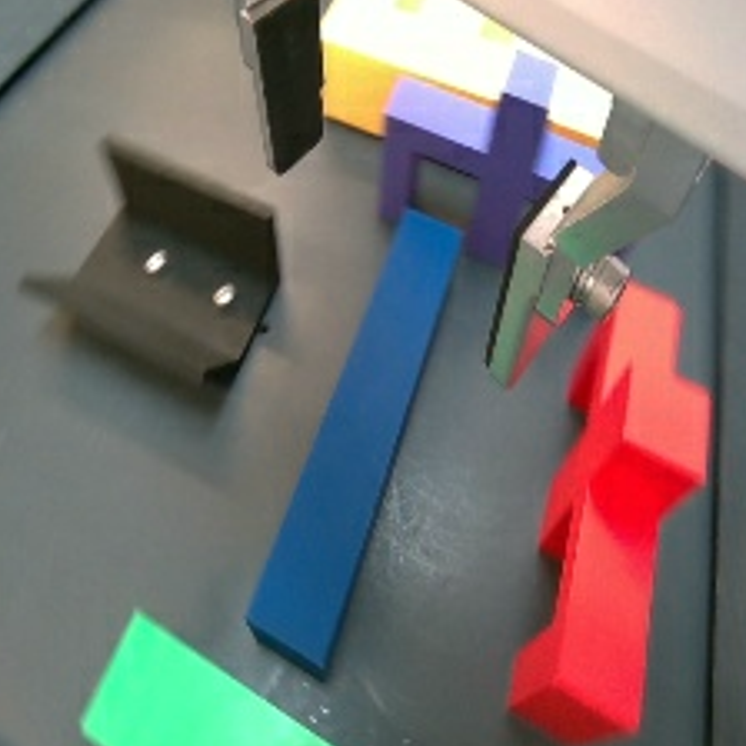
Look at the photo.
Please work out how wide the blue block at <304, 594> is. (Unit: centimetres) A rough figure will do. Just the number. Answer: 4
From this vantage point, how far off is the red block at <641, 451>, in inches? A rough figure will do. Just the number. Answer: 8
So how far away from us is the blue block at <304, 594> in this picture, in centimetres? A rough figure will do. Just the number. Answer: 23
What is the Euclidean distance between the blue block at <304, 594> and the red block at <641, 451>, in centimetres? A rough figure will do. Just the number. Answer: 14
